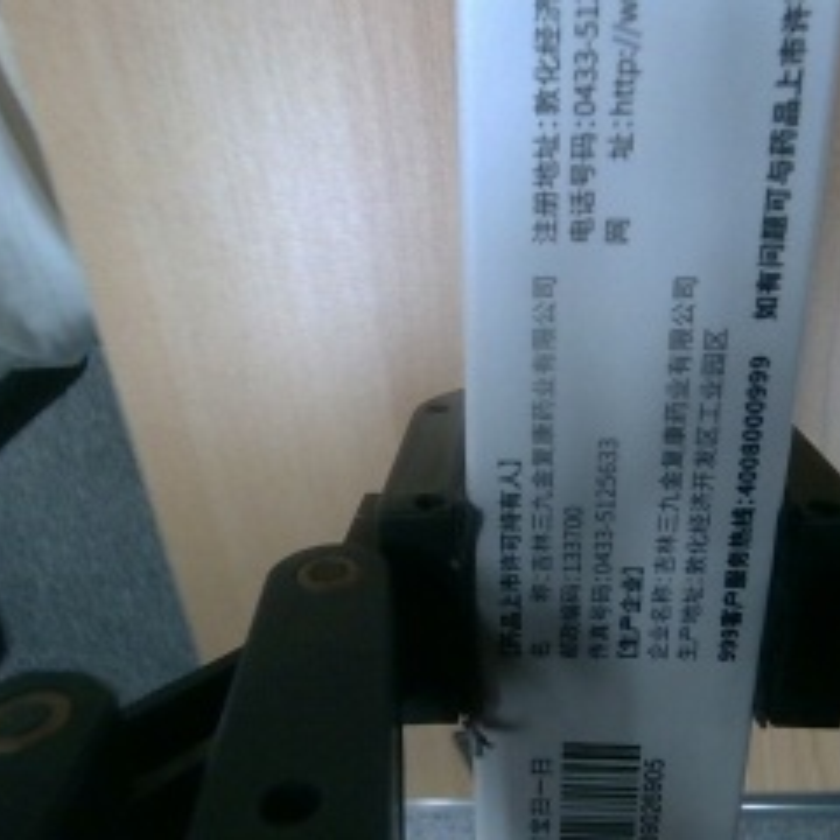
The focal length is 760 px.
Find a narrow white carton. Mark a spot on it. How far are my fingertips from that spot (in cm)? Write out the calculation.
Where the fingertips would meet: pixel (577, 463), depth: about 11.2 cm
Narrow white carton: pixel (649, 103), depth: about 6.4 cm
Forward = object depth - fingertip depth = 6.4 - 11.2 = -4.8 cm
Right of the fingertips: about 0.2 cm
Down from the fingertips: about -3.3 cm
Straight-line distance = sqrt(forward^2 + right^2 + down^2) = sqrt((-4.8)^2 + 0.2^2 + (-3.3)^2) = 5.8 cm
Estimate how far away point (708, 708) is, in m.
0.083
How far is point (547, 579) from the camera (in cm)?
7.9
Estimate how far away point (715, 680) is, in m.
0.082
